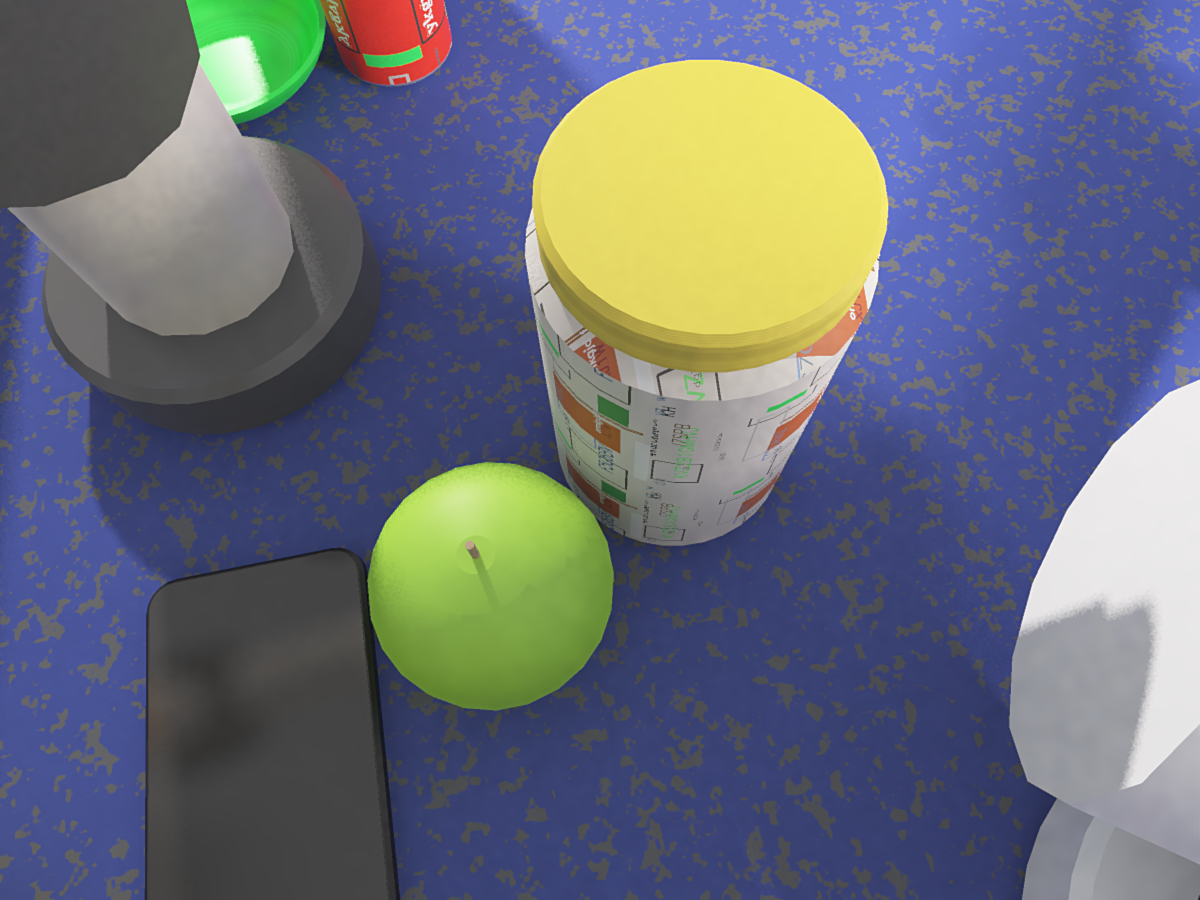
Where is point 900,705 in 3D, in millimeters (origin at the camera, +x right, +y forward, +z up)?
(102, 278, -87)

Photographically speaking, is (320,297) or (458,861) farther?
(320,297)

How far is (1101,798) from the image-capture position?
170mm

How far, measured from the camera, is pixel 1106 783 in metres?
0.17

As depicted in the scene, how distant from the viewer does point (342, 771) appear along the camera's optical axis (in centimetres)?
26.5

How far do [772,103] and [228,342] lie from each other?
0.681 feet

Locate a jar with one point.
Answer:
(696, 287)

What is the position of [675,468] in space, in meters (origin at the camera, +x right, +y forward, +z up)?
(0.020, 0.222, -0.005)

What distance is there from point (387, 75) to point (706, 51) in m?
0.15

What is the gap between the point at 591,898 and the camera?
257 mm

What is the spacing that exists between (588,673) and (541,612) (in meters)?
0.07

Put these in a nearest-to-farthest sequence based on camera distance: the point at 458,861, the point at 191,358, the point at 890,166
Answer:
the point at 458,861 < the point at 191,358 < the point at 890,166

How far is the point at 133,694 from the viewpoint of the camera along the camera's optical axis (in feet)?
0.93

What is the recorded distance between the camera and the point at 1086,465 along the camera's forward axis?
0.31 meters

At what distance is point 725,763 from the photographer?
0.891 ft

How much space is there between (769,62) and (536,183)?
25.7cm

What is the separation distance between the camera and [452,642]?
224mm

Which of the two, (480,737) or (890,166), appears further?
(890,166)
